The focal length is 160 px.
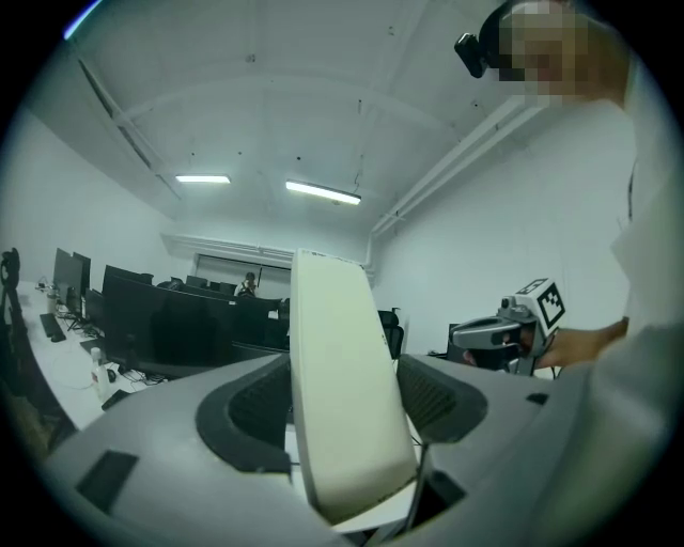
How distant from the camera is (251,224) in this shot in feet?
11.56

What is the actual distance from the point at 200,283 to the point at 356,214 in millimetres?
4087

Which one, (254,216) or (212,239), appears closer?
(212,239)

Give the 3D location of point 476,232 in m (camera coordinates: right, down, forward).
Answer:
(1.436, -0.453, 1.450)

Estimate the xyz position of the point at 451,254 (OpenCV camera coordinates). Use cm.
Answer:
(132.4, -23.5, 178.2)

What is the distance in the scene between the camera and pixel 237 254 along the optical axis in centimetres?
346.2

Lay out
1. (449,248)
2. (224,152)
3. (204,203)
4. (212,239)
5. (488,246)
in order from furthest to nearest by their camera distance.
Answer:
(204,203) > (212,239) > (224,152) > (449,248) > (488,246)

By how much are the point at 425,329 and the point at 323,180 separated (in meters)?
3.08

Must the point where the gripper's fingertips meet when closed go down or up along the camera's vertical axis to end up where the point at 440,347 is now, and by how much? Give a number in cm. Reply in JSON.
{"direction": "down", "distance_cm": 84.5}

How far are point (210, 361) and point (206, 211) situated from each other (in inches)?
180.62

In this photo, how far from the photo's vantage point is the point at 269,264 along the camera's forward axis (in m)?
3.71

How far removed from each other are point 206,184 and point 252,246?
2130 mm

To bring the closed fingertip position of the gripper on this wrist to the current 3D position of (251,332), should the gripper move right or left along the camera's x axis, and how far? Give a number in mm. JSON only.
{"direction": "left", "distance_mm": 534}

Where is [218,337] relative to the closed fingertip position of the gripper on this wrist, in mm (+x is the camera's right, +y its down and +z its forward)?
(-499, 194, 399)

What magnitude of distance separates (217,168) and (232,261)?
219.2 centimetres

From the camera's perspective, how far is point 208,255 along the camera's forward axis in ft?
11.28

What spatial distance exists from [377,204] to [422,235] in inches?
52.05

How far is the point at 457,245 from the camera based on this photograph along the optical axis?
5.568 ft

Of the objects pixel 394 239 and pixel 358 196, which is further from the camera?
pixel 394 239

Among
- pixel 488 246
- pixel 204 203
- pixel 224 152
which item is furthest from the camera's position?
pixel 204 203

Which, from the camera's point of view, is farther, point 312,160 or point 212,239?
point 212,239

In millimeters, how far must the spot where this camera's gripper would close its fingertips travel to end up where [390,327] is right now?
1700

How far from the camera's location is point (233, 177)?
2.75m

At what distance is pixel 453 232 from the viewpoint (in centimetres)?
177.8

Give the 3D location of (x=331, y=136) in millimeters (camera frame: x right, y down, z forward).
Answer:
(-188, -1998, 1914)

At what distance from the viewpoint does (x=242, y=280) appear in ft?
11.79

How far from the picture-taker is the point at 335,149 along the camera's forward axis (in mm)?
2130
